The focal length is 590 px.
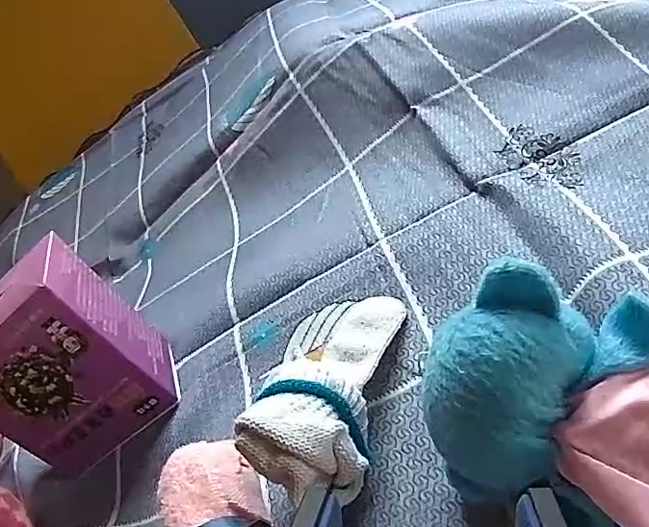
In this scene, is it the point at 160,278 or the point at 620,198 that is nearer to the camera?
the point at 620,198

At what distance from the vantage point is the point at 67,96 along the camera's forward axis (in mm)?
864

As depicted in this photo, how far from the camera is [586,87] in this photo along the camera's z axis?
0.349m

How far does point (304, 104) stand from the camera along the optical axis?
48.8 centimetres

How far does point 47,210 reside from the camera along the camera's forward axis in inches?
28.45

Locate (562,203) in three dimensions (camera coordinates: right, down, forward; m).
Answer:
(0.124, -0.034, 0.292)

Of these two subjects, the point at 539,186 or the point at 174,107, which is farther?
the point at 174,107

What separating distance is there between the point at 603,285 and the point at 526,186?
0.089m

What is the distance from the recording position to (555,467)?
17.5 centimetres

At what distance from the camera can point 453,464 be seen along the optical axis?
0.198 meters

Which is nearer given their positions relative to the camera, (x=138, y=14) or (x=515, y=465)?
(x=515, y=465)

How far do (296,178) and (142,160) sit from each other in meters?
0.289

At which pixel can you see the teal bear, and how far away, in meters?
(585, 415), 0.167 meters

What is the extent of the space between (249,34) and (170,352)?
1.450 ft

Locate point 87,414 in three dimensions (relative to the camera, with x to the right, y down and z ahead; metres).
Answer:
(-0.147, 0.086, 0.332)

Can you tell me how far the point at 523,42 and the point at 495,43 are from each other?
2.1 cm

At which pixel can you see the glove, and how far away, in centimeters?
[316,406], 22.5 centimeters

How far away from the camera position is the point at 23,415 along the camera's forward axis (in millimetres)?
316

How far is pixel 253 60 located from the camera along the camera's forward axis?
0.598 m
